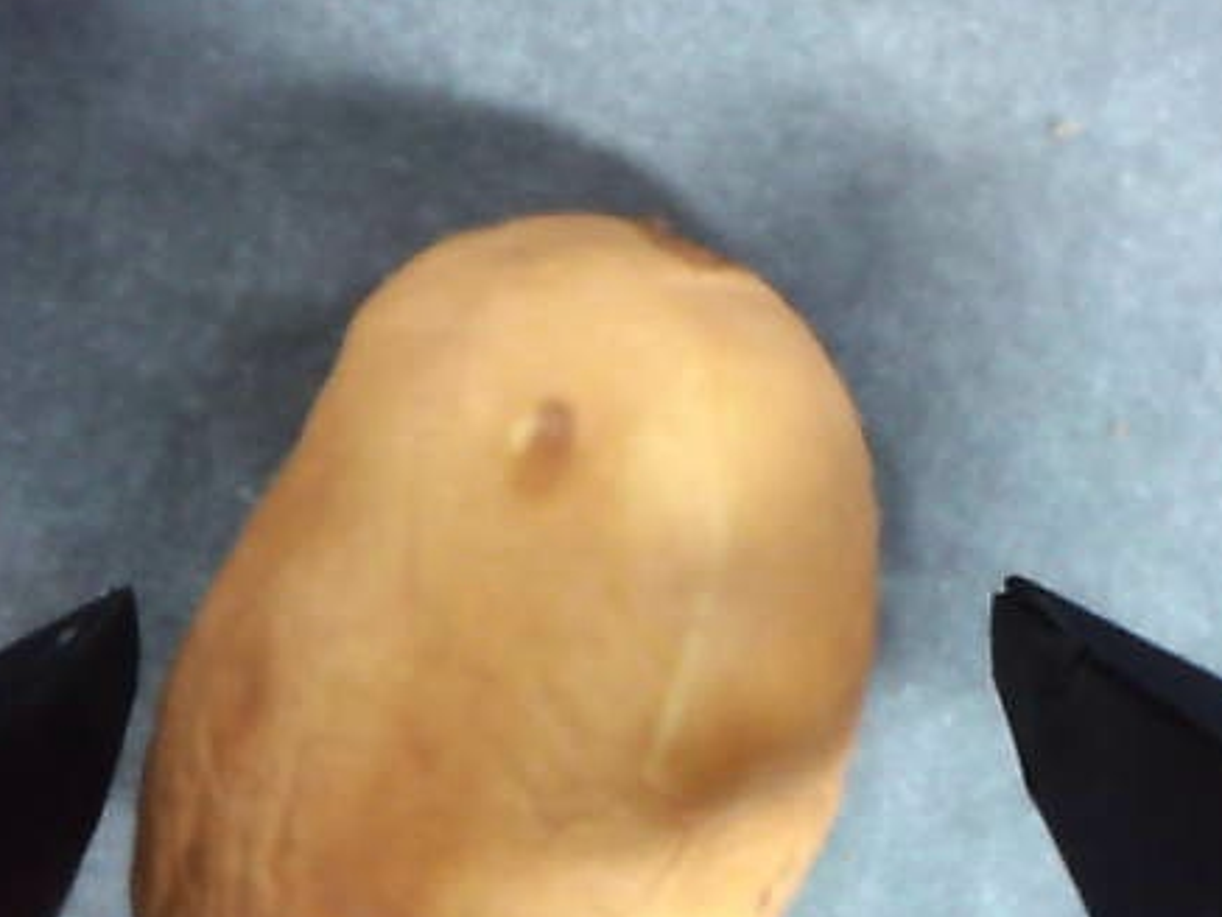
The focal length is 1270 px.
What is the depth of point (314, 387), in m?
0.143
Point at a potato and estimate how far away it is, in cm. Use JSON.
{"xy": [532, 624], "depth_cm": 9.5}
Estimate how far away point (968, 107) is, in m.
0.134
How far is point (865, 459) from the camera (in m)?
0.118
